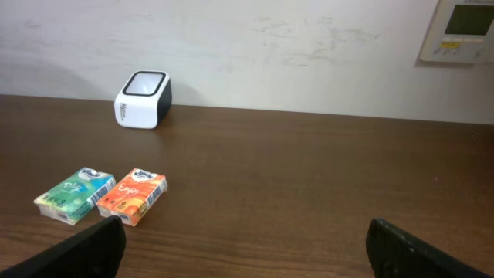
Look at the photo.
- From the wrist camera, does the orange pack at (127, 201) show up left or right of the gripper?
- left
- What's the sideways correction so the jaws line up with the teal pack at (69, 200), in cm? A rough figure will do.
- left 21 centimeters
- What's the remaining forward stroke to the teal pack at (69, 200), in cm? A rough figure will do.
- 17 centimeters
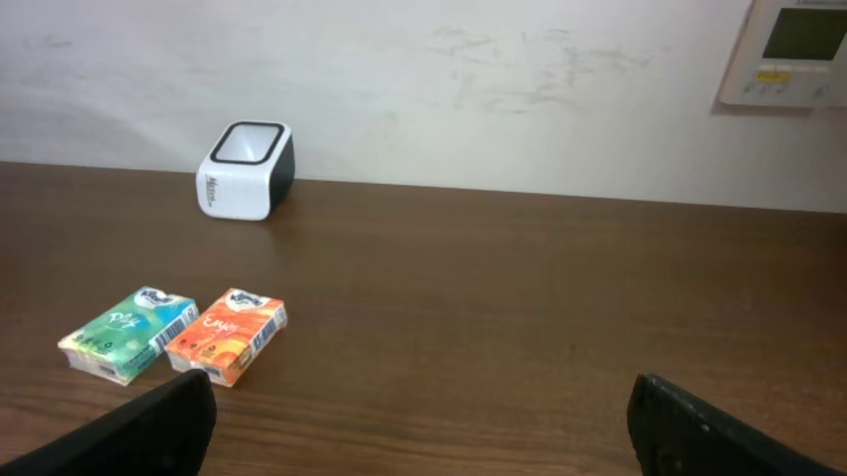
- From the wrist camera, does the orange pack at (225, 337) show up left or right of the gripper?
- left
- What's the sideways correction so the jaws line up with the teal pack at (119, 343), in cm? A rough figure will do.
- left 21 centimeters
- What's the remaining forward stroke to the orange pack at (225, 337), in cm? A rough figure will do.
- 17 centimeters
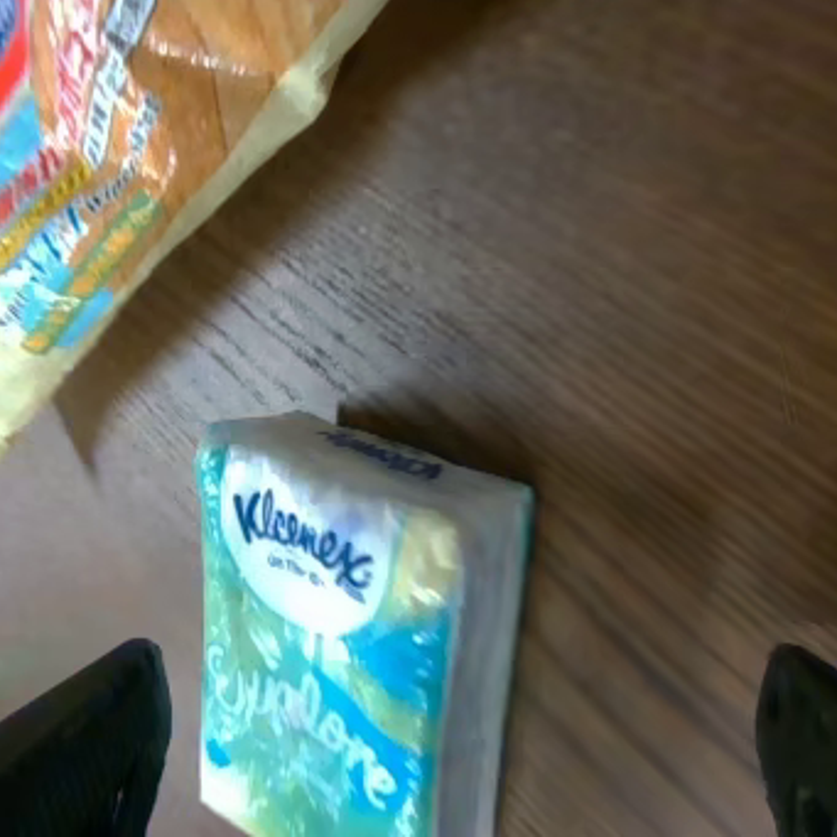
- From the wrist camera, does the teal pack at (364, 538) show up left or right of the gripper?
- left
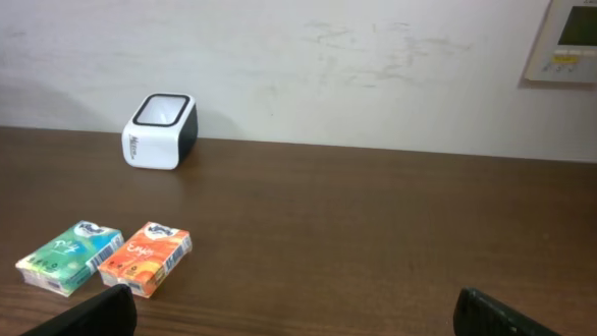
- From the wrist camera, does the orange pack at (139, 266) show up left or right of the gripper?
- left
